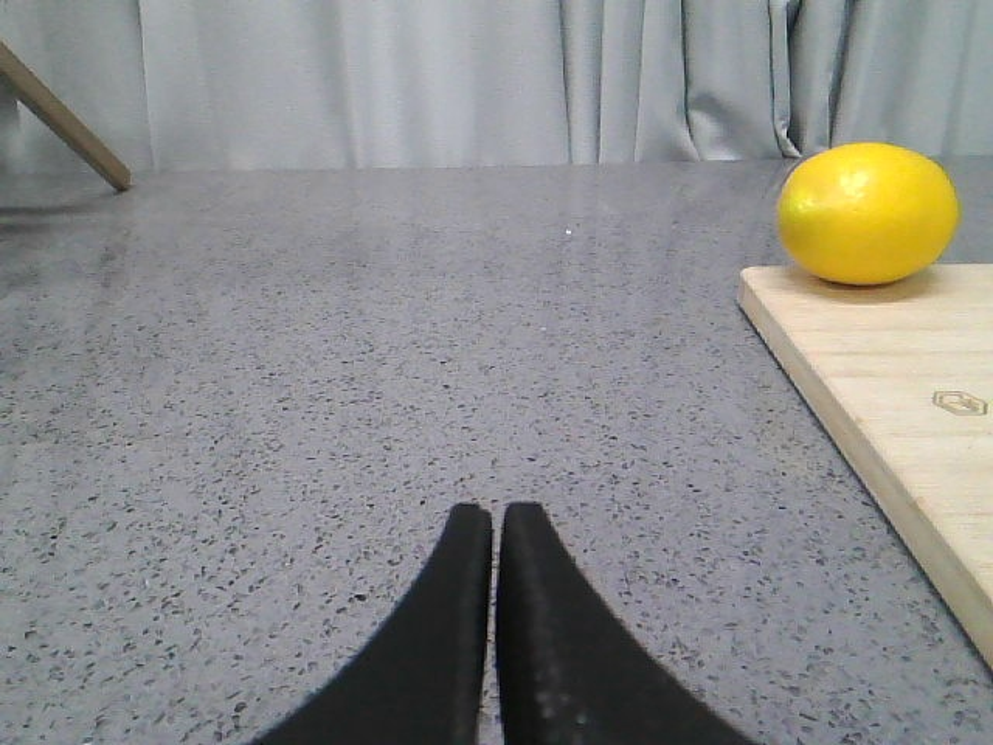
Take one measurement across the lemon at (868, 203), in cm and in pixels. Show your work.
Real span ≈ 6.3 cm
Edges: (868, 143), (868, 284)
Apparent span = 284 − 143 = 141 px
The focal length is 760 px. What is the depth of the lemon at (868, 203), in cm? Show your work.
Depth = focal length × real span ÷ apparent span = 760 × 6.3 ÷ 141 = 34.0 cm
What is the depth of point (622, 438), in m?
0.287
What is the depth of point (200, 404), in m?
0.319
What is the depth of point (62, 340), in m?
0.379
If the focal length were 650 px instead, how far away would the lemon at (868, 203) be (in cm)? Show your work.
Depth = focal length × real span ÷ apparent span = 650 × 6.3 ÷ 141 = 29.0 cm
